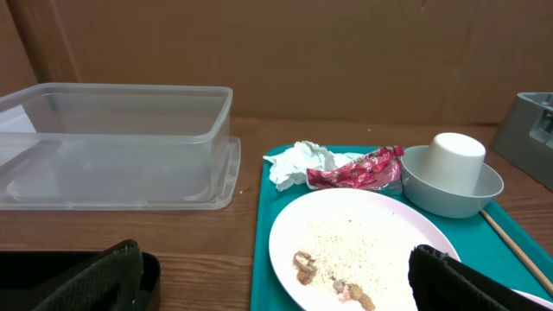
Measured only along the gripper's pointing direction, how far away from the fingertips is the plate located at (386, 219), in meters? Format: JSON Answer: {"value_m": 0.194}
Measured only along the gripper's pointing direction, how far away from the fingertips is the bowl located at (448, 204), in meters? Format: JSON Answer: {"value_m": 0.202}
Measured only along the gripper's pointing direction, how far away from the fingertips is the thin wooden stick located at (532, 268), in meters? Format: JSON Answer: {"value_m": 0.137}
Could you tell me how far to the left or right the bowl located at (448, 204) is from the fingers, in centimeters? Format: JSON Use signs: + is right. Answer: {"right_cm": 20.3}
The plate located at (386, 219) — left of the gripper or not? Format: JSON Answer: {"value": false}
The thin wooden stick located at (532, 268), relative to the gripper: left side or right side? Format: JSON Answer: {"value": "right"}
